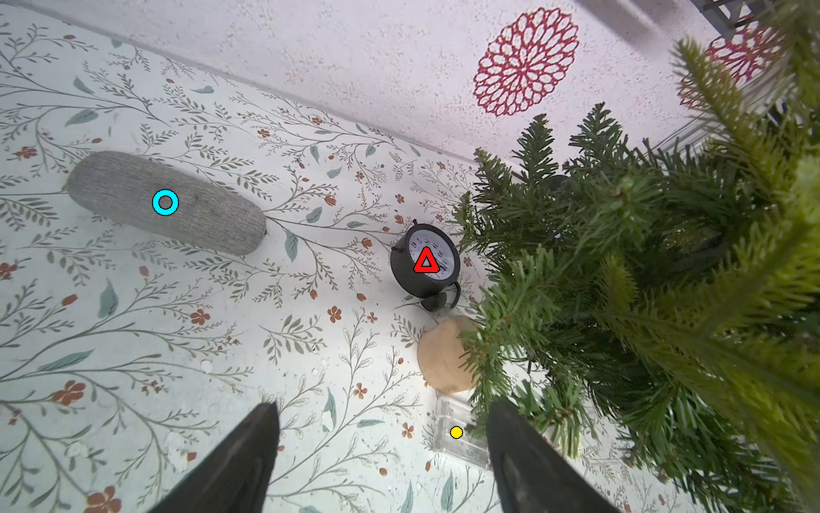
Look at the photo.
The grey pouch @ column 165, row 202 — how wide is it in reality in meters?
~0.061 meters
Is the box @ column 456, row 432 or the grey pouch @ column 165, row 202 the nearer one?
The grey pouch
